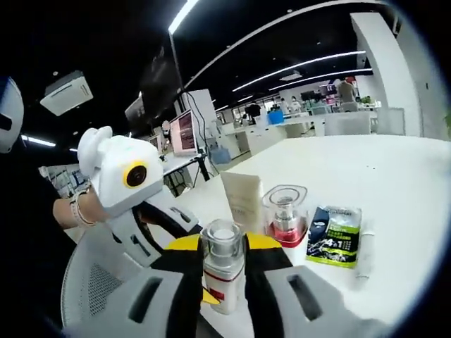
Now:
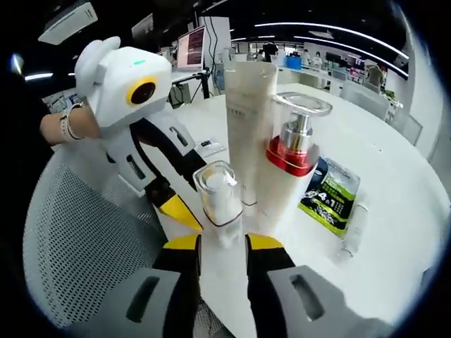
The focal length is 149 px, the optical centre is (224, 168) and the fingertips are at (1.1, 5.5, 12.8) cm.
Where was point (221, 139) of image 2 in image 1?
[225, 215]
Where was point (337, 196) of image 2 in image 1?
[343, 236]
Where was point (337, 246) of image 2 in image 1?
[352, 277]
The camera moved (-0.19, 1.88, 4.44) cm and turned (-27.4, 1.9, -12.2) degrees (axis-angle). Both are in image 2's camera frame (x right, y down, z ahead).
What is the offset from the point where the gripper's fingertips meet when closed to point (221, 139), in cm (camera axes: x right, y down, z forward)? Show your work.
Match in image 1: (225, 215)
Lens distortion: small
With the camera's turn undone = (225, 215) rotated by (27.4, -1.9, 12.2) degrees = (218, 141)
Shift in x = 218 − 221 = -3 px, too small to triangulate
Depth ≈ 36.0 cm
Right of the camera ≈ -0.7 cm
Down from the camera ≈ -7.2 cm
From the fingertips = (right, down, depth) − fingertips = (-0.7, -7.2, 36.0) − (1.1, 5.5, 12.8) = (-1.8, -12.7, 23.2) cm
Is that point where the fingertips would close? no
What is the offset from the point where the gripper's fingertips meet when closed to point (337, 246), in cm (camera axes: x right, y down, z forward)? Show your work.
Match in image 1: (352, 277)
Lens distortion: too large to triangulate
Depth ≈ 14.1 cm
Right of the camera ≈ 15.8 cm
Down from the camera ≈ 11.0 cm
From the fingertips = (right, down, depth) − fingertips = (15.8, 11.0, 14.1) − (1.1, 5.5, 12.8) = (14.7, 5.5, 1.3) cm
Is that point where the fingertips would close? no
